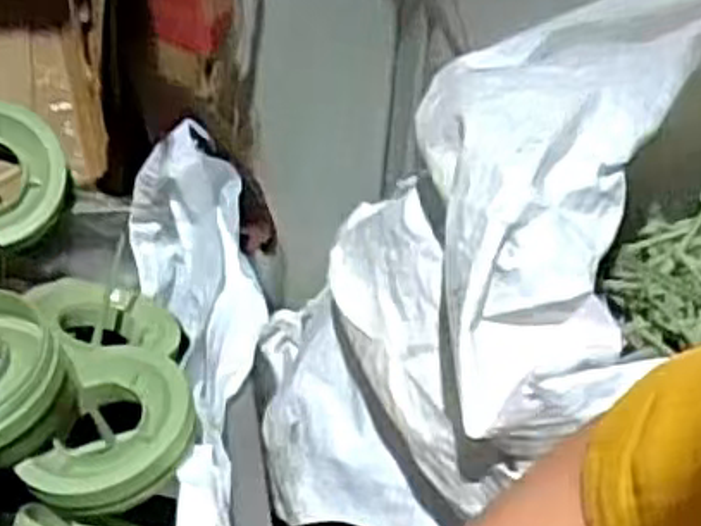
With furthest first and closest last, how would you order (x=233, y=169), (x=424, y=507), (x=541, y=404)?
1. (x=233, y=169)
2. (x=424, y=507)
3. (x=541, y=404)

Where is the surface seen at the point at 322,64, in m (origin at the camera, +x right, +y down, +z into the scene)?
(-0.025, -0.170, 0.934)

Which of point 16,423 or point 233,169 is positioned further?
point 233,169

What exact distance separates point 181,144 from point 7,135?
6.54 inches

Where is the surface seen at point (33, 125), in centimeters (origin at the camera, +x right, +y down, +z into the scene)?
(-27.1, -11.6, 89.6)

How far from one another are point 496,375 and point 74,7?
0.571 meters

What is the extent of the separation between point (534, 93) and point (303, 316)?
0.389 m

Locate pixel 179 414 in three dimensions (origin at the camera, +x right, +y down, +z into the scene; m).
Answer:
(-0.118, 0.105, 0.713)

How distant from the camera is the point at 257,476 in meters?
0.687

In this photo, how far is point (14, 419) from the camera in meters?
0.692

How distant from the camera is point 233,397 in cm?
72.5

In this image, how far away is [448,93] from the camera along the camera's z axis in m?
0.650

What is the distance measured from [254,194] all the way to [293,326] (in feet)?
0.515

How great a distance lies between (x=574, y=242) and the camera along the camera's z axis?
1.970 feet

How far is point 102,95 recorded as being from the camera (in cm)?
88.2

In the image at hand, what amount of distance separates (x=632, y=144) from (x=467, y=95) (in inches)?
3.98

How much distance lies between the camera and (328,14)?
0.873 meters

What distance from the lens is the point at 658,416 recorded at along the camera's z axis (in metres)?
0.323

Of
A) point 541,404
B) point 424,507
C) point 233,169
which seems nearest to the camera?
point 541,404

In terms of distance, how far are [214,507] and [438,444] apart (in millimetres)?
146

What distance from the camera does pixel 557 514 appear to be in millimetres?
348

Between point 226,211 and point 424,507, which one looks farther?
point 226,211
